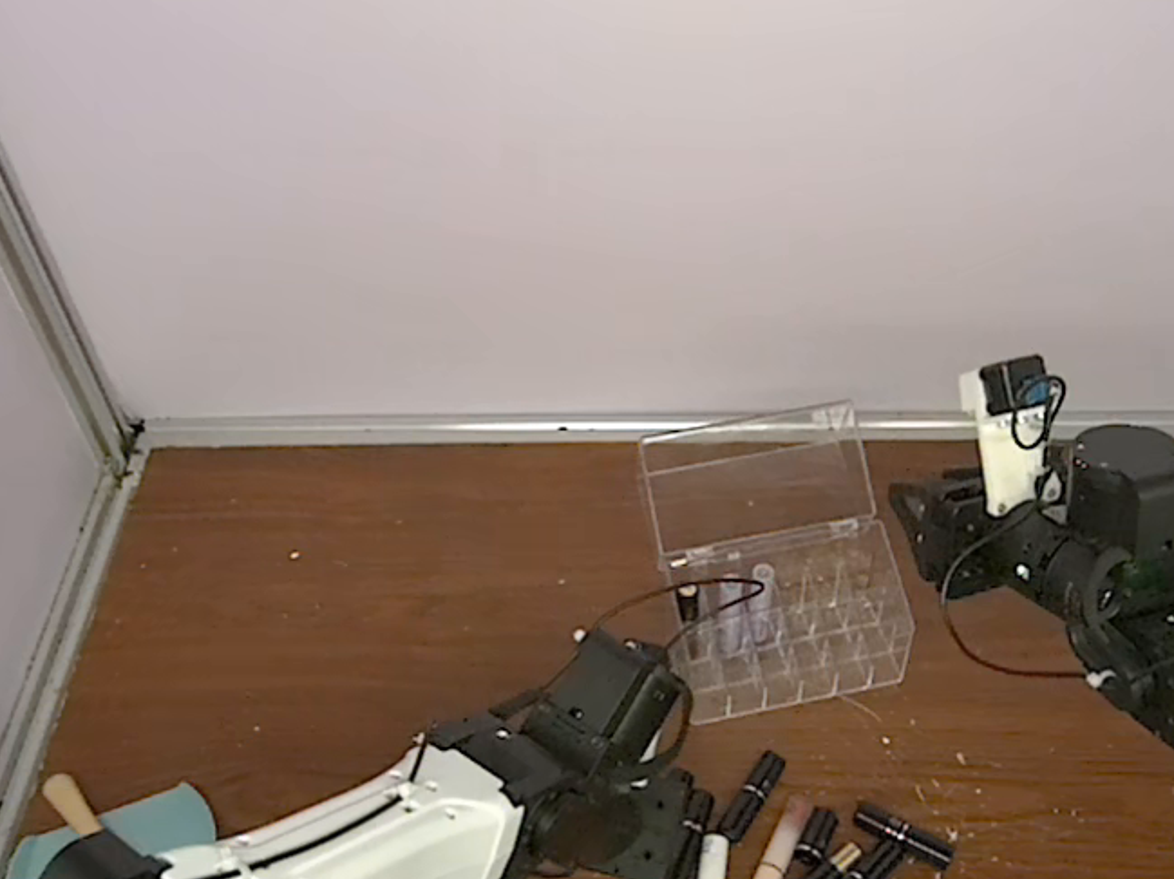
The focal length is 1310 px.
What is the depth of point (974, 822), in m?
0.975
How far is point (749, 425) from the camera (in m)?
1.035
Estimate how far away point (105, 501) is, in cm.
126.1
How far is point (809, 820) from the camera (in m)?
0.961
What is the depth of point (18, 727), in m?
1.098
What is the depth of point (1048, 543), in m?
0.768
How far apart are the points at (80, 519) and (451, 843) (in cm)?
81.3
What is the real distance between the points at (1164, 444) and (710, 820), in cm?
43.3
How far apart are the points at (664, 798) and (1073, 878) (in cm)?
33.6
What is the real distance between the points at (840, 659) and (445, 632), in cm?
32.9
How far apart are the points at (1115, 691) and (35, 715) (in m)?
0.874
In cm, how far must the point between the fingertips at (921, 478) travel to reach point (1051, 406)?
14.3
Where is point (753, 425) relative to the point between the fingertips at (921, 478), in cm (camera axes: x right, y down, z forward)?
-10.5, -4.9, 14.1
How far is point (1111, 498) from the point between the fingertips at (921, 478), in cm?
21.4
